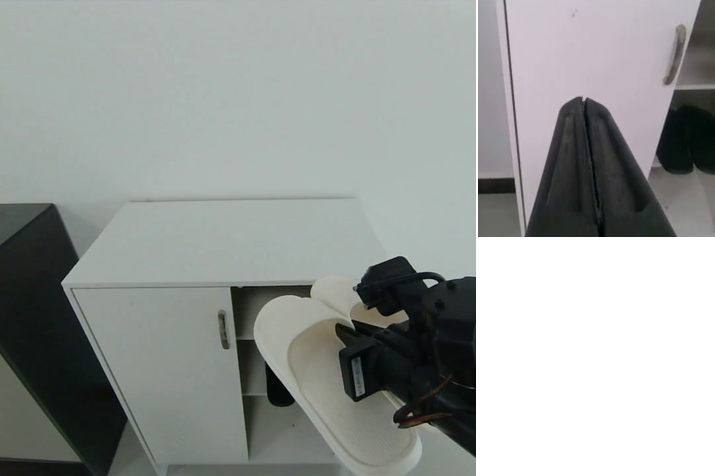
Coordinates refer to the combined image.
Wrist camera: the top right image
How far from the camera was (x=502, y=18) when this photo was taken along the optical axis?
43.5cm

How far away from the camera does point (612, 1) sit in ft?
1.510

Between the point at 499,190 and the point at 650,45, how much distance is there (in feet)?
2.882

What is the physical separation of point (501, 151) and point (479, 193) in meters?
0.223

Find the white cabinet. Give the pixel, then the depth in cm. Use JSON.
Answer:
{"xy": [588, 47], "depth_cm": 50.0}

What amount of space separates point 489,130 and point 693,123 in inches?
23.02

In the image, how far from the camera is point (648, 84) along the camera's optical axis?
56.9 centimetres

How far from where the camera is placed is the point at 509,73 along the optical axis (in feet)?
1.618

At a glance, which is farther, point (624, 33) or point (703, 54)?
point (703, 54)

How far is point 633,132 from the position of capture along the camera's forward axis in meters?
0.638

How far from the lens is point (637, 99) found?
58.6 cm

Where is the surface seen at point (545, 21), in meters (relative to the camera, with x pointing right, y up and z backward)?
(-0.071, 0.132, -0.458)

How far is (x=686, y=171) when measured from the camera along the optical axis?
83.4 cm

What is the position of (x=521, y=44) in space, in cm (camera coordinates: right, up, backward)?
(-10.8, 10.5, -47.4)

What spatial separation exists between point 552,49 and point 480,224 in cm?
82.0

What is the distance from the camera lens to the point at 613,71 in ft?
1.764

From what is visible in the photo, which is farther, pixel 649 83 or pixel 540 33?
pixel 649 83

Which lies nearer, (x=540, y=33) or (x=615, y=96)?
(x=540, y=33)
